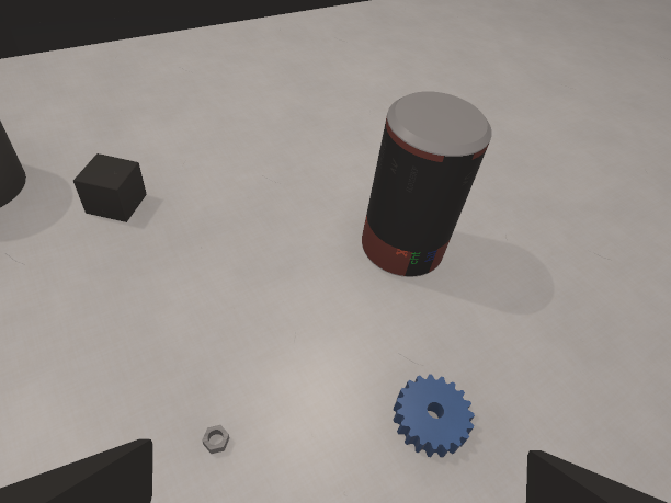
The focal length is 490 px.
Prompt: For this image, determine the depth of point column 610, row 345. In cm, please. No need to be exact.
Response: 35 cm.

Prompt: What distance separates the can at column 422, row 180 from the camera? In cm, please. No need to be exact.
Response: 30 cm.

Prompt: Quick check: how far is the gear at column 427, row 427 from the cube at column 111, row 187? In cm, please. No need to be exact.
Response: 27 cm.

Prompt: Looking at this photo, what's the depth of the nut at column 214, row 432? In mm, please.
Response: 280 mm.

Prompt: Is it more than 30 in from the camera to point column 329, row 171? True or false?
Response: False.

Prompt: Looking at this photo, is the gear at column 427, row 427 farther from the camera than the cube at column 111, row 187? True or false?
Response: False.

